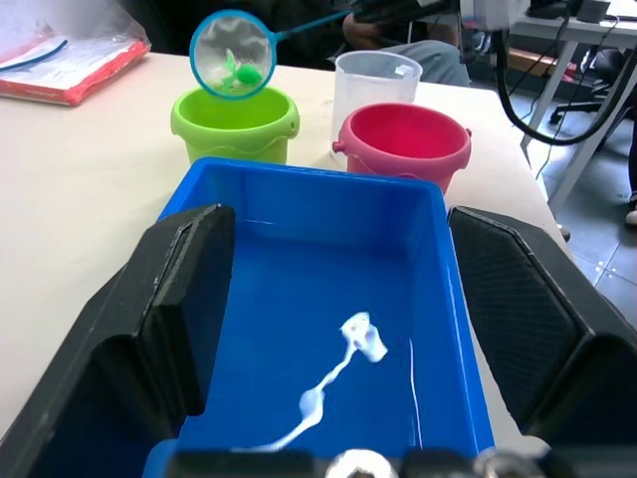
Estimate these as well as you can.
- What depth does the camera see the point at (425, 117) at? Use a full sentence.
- The depth at the point at (425, 117) is 36.3 centimeters.
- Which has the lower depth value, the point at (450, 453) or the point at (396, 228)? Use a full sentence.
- Between the point at (450, 453) and the point at (396, 228), the one that comes first in depth is the point at (450, 453).
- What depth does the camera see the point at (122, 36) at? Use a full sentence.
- The z-distance from the camera to the point at (122, 36) is 67.1 centimeters.
